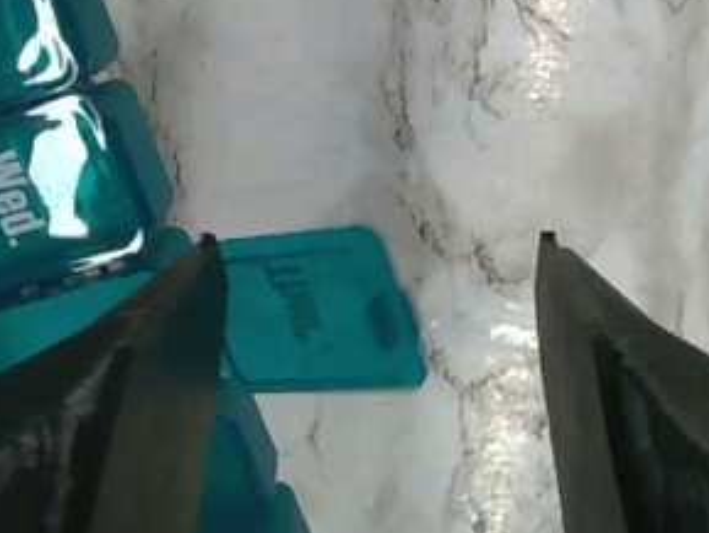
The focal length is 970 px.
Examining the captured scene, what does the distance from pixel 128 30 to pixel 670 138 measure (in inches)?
6.89

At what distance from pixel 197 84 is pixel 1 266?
15.7 centimetres

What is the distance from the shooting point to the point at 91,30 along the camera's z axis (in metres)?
0.15

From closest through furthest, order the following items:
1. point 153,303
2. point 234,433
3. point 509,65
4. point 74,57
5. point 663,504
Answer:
point 663,504 < point 153,303 < point 74,57 < point 234,433 < point 509,65

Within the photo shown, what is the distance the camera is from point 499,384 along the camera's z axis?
30.9cm

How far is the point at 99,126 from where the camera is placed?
15.2 cm

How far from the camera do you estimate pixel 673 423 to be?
8.1 cm

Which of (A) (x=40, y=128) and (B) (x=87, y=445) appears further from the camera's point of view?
(A) (x=40, y=128)

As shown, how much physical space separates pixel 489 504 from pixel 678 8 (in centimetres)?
16.8

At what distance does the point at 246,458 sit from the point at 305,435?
5.71 inches

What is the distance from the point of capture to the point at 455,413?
0.31m

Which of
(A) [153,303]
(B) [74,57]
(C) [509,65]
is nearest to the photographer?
(A) [153,303]

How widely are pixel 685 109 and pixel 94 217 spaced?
204 mm

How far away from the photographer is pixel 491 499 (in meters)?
0.31

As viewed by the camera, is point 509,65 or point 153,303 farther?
point 509,65

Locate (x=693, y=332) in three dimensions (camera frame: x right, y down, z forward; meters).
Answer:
(0.107, 0.021, 0.302)

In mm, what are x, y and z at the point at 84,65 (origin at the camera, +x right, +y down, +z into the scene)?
(-42, -32, 151)

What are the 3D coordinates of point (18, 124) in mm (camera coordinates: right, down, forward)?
(-52, -22, 151)

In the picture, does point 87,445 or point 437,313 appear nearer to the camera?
point 87,445

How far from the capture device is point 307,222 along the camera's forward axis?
308 millimetres

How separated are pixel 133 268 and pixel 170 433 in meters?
0.05

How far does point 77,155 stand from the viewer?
0.15 metres

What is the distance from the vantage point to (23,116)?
5.94 inches
